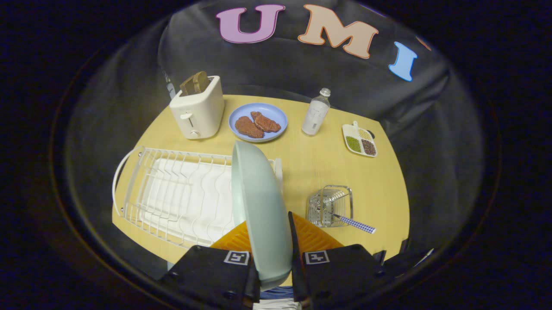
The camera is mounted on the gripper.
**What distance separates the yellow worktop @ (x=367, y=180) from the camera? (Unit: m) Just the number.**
0.415

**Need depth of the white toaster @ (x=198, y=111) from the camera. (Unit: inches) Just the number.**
12.9

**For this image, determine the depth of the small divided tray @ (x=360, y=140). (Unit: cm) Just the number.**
49.3

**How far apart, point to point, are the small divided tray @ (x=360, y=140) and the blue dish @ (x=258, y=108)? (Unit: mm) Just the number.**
431

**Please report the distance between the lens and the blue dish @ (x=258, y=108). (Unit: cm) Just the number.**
52.7

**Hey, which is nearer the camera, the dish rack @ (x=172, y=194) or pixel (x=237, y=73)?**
dish rack @ (x=172, y=194)

